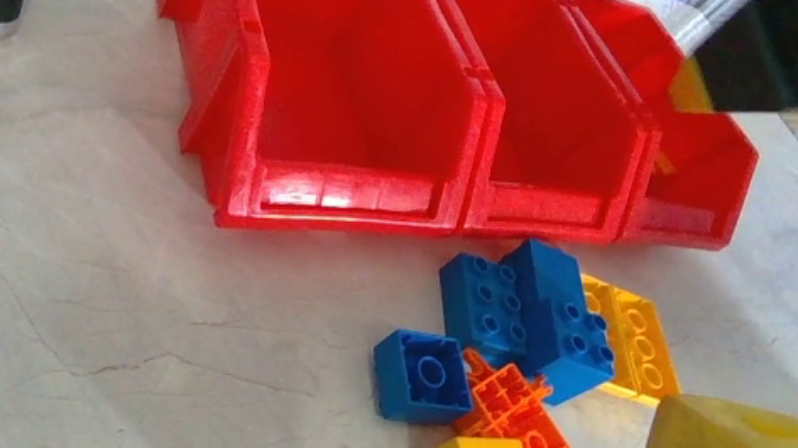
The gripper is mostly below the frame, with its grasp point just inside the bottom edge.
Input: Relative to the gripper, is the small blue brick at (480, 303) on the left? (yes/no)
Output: no
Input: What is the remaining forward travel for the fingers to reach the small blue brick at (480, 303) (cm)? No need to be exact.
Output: 19
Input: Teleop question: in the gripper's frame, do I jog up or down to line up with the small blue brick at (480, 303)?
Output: down
